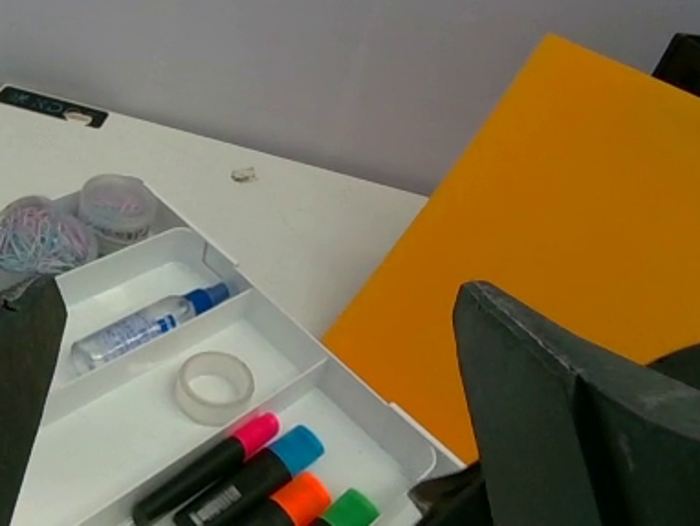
Which is closest to the camera between the point at [231, 241] and the point at [581, 54]?
The point at [581, 54]
Compared with the point at [455, 268], is the point at [506, 336] farther from the camera? Return a boolean.
False
Would the point at [400, 369] be more than 1000 millimetres from the camera in this shot? Return a boolean.
False
What's the distance from my viewpoint to the point at [297, 451]? (Unit: millimetres)
~467 millimetres
Tell me the distance from the viewpoint to the point at [385, 314]. (Unit: millimetres)
~532 millimetres
What distance is there between the point at [231, 241] and the point at [581, 54]? (Unit: millimetres)
~319 millimetres
